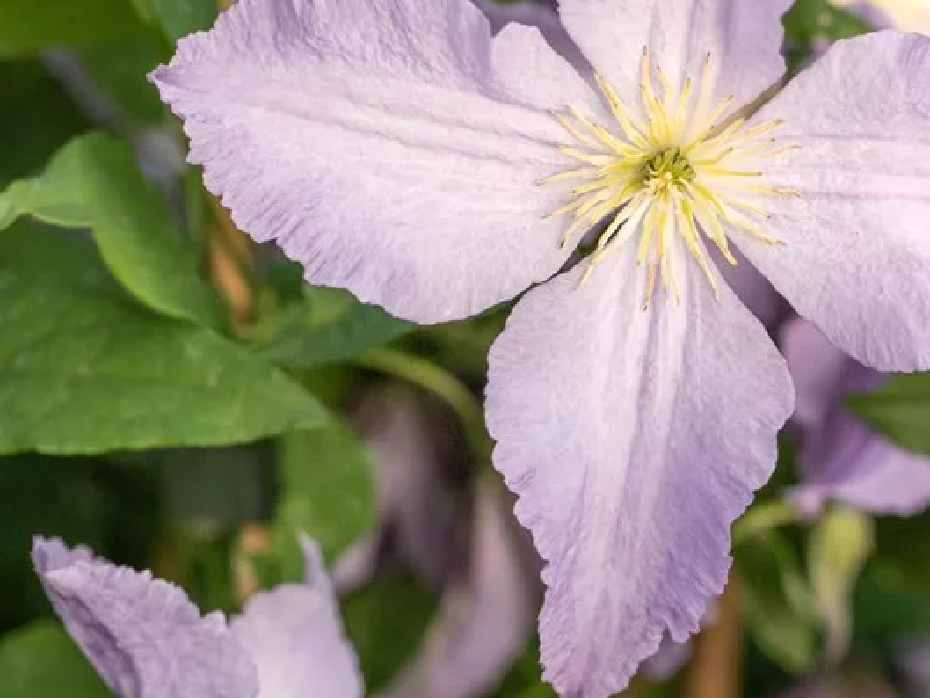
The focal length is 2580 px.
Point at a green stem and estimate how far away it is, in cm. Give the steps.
Position in the image: (435, 387)
Opposite edges: (370, 350), (491, 445)
Apparent size = √((491 − 370)² + (445 − 350)²) = 154 px
Real size ≈ 2.0 cm
Depth = focal length × real size / apparent size = 2580 × 2.0 / 154 = 33.5 cm
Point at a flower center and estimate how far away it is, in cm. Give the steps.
Position in the image: (667, 174)
Opposite edges: (547, 176), (783, 192)
Apparent size = √((783 − 547)² + (192 − 176)²) = 237 px
Real size ≈ 2.4 cm
Depth = focal length × real size / apparent size = 2580 × 2.4 / 237 = 26.1 cm
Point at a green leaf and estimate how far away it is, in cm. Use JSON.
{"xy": [97, 378], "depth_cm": 27.8}
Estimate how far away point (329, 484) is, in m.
0.307
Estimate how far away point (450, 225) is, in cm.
25.4
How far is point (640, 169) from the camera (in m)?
0.266
